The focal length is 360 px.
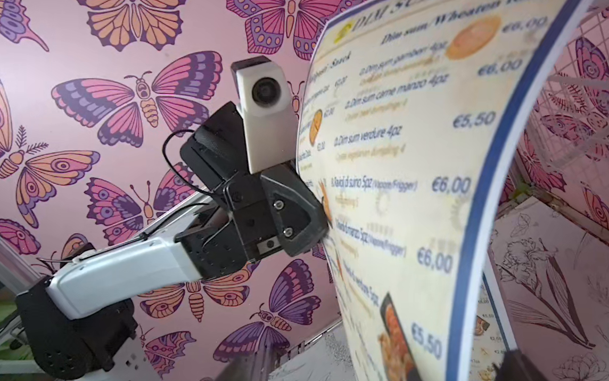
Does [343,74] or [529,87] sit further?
[343,74]

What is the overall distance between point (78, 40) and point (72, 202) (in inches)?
12.01

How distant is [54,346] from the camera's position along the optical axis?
485 millimetres

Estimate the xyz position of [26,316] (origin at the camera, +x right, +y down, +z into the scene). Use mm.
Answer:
(-296, 127, 472)

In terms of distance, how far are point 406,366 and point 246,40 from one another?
72.7cm

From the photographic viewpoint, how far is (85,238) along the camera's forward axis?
0.883 m

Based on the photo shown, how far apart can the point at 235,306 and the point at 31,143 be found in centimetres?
51.3

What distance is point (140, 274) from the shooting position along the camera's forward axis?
435mm

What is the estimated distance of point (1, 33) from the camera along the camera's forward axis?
0.764 m

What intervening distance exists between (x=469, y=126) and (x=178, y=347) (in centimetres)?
101.5

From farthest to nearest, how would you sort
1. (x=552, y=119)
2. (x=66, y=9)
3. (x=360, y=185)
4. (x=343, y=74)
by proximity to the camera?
(x=66, y=9) > (x=552, y=119) > (x=343, y=74) > (x=360, y=185)

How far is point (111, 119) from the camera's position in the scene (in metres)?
0.801

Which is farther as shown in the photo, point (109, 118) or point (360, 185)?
point (109, 118)

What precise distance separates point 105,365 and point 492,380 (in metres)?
0.486

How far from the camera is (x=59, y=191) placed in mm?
853

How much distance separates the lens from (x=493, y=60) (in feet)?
0.243

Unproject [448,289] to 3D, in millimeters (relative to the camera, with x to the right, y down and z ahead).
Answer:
(35, 22, 83)

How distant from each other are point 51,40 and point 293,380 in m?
0.772

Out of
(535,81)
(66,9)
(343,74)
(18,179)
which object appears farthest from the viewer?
(18,179)

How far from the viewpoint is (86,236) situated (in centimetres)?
88.3

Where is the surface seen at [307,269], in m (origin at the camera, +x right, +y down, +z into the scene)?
(0.016, 0.175, 0.888)

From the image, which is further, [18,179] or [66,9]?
[18,179]

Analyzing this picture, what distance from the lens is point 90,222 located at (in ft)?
2.860
